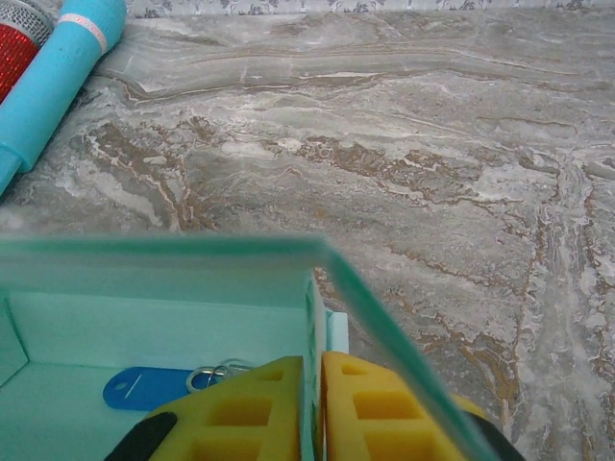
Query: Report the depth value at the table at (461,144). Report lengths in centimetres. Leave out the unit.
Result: 26.0
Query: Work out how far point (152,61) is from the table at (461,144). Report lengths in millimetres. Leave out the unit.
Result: 271
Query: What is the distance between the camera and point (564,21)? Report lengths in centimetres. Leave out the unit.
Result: 35.3
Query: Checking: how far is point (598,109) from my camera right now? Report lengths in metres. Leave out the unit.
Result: 0.277
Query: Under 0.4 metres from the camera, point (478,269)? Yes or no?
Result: yes
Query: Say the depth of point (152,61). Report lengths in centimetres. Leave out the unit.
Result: 33.1
